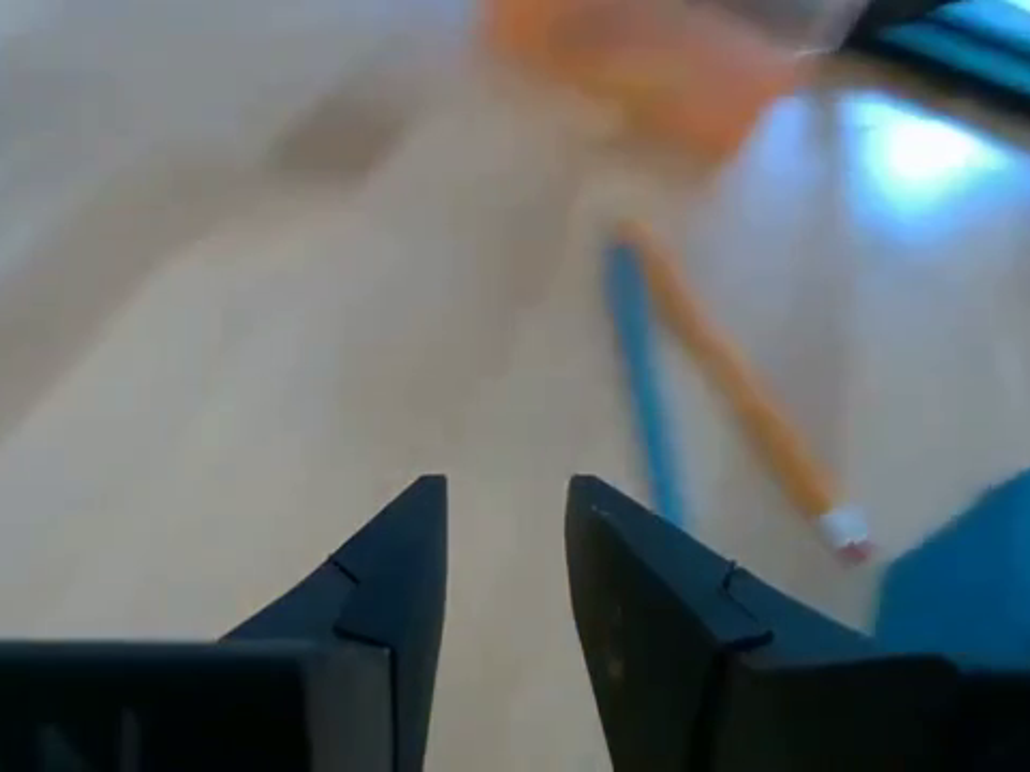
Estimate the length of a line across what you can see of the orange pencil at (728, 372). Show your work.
True span ≈ 17.0 cm
Edge pixels: (623, 227), (863, 559)
Apparent span = √((863 - 623)² + (559 - 227)²) = 410 px
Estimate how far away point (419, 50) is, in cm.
37.0
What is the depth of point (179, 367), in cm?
25.1
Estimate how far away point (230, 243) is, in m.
0.284
